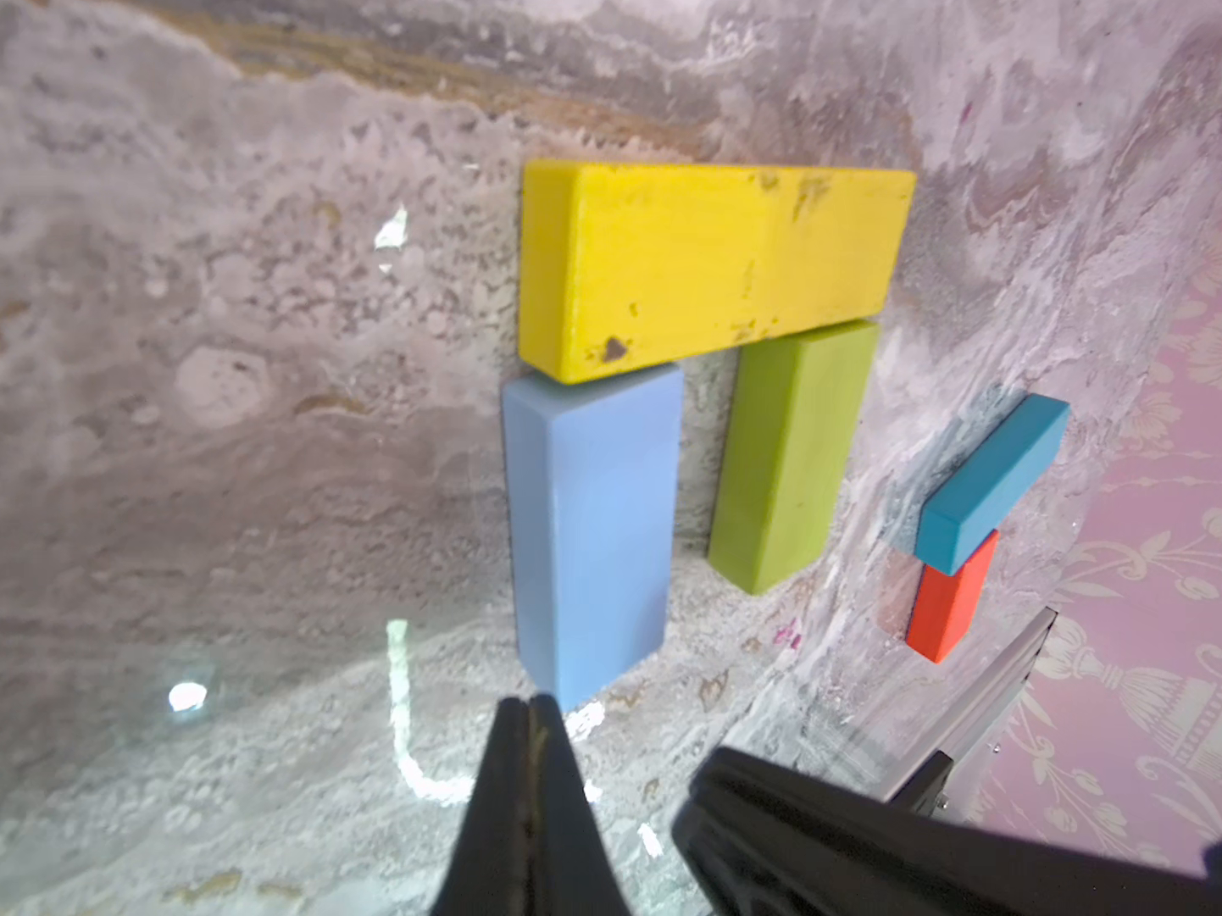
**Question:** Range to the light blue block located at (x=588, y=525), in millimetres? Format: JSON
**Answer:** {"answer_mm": 95}

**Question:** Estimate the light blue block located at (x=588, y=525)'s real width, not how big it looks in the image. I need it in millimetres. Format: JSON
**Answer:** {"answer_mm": 31}

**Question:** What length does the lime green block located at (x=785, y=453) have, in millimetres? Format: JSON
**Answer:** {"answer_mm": 61}

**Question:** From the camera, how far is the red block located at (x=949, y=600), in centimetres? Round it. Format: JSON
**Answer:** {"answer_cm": 25}

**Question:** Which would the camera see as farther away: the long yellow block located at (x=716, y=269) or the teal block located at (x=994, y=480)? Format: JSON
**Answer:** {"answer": "teal block"}

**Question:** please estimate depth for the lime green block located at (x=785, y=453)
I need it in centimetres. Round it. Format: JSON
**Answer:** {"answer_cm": 12}

